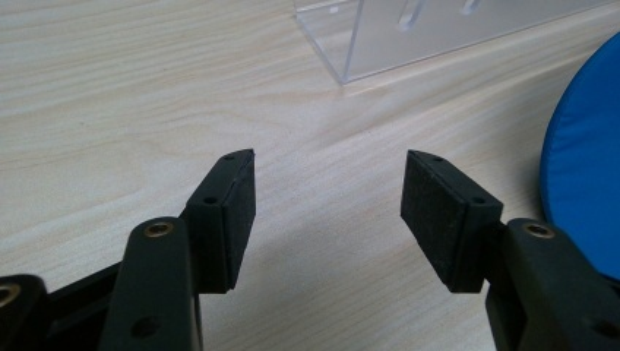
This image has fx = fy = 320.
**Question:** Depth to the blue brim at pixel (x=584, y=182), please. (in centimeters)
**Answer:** I'd estimate 14.5 cm.

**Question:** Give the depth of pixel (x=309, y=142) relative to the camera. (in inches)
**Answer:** Roughly 6.1 in.

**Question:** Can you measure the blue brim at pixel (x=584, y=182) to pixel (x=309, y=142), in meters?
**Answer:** I'd say 0.129 m.

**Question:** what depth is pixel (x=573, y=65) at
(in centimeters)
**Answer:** Depth: 20.2 cm.

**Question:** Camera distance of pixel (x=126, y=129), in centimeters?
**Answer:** Looks like 15.0 cm.

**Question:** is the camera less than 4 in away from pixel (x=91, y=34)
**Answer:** no

